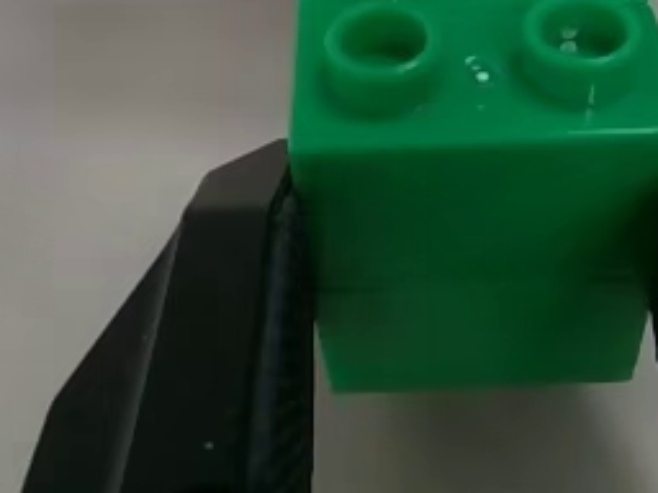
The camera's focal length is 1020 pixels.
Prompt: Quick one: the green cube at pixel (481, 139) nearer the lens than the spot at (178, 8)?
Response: Yes

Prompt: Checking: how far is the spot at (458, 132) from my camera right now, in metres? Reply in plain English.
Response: Relative to the camera, the spot at (458, 132) sits at a depth of 0.079 metres.

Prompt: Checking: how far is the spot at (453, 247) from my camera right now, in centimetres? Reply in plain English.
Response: The spot at (453, 247) lies at roughly 8.8 centimetres from the camera.

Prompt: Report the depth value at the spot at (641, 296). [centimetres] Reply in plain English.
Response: Looking through the camera, the spot at (641, 296) is about 9.4 centimetres away.

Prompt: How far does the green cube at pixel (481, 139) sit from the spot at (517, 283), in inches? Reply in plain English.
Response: The 3D distance between the spot at (517, 283) and the green cube at pixel (481, 139) comes to 0.7 inches.

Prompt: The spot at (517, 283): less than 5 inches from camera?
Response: Yes

